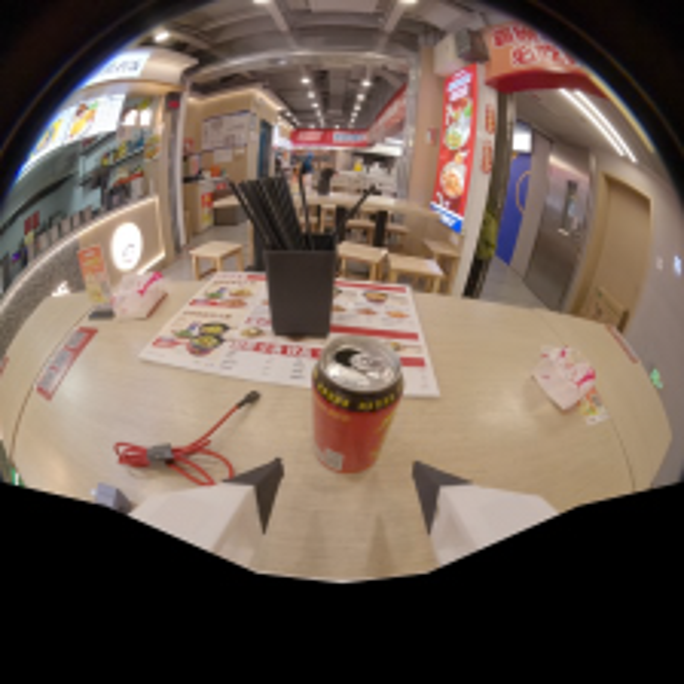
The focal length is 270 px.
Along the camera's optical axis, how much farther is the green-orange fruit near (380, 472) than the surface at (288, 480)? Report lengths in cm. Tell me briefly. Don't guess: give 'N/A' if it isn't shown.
N/A
At which pixel can you see any worktop, and how far away, in cm? Don't guess: give 'N/A' if it isn't shown.
(490, 435), 25.9 cm
Where in the image do you see the can, and how far from the camera (in cm)? Don't guess: give 'N/A' if it isn't shown.
(355, 404), 16.0 cm
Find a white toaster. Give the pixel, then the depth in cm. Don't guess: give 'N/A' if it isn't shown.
N/A
camera to the tissue pack near (141, 294) distance pls
Report lengths in cm. Tell me briefly. Don't guess: give 'N/A' if it isn't shown.
The depth at the tissue pack near (141, 294) is 36.5 cm.
